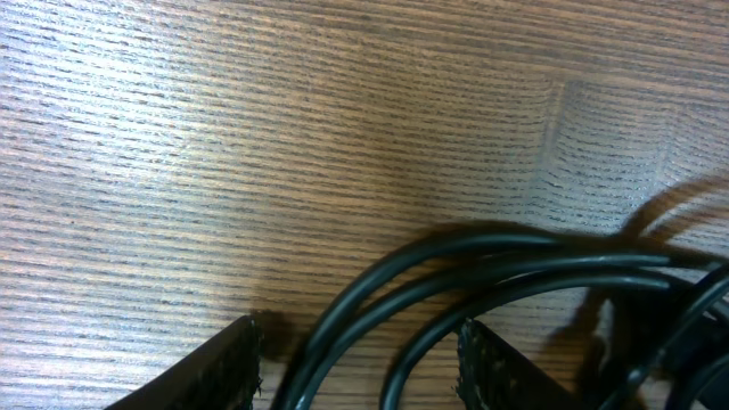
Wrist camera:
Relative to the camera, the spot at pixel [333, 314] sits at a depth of 9.9cm.
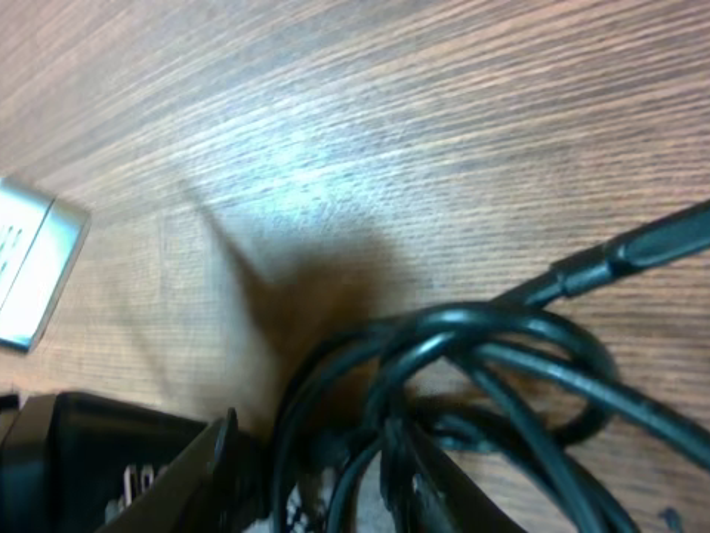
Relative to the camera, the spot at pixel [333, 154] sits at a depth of 16.9cm.
